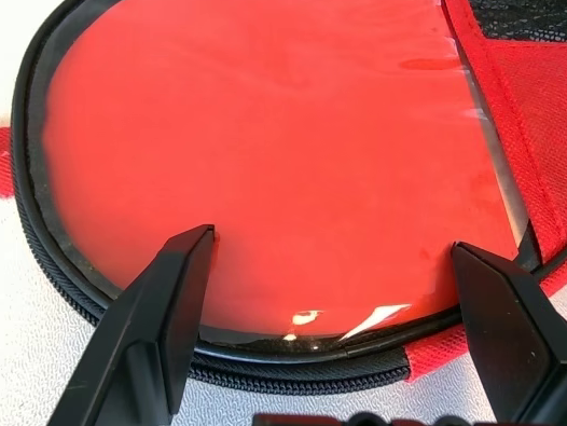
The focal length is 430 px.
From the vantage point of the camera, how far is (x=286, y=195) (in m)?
0.139

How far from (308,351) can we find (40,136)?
0.115 m

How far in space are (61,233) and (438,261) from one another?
11.6 centimetres

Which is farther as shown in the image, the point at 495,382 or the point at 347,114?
the point at 347,114

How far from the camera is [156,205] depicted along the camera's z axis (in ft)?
0.453

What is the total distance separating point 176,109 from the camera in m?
0.154

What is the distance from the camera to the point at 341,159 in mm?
145

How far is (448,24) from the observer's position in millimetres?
174

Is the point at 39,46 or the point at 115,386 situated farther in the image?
the point at 39,46

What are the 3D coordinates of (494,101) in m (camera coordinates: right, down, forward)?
(0.079, -0.042, 0.157)

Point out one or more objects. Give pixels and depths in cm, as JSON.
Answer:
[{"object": "ping-pong paddle", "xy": [275, 150], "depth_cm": 14.7}]

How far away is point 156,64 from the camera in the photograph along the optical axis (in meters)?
0.163

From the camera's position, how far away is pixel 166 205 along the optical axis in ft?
0.453

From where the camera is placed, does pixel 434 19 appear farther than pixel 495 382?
Yes

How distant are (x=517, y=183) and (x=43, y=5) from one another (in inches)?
8.35

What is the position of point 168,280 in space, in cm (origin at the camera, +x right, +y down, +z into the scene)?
(-2.5, 1.5, 9.2)

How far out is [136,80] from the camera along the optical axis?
0.523ft
